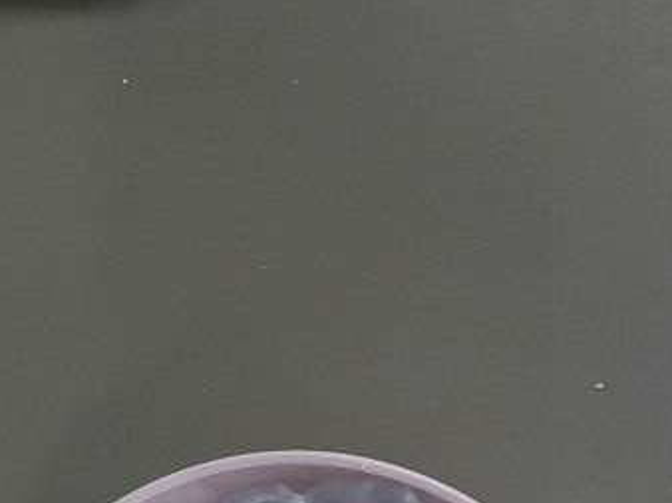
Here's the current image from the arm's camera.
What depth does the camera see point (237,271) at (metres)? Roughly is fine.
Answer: 0.37 metres
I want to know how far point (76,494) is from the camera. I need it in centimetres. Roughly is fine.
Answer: 36 centimetres
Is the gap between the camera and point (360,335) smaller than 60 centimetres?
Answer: yes
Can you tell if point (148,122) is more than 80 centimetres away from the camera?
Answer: no
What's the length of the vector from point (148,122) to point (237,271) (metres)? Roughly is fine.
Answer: 0.07 metres
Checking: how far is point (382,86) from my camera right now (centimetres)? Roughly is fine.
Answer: 37 centimetres
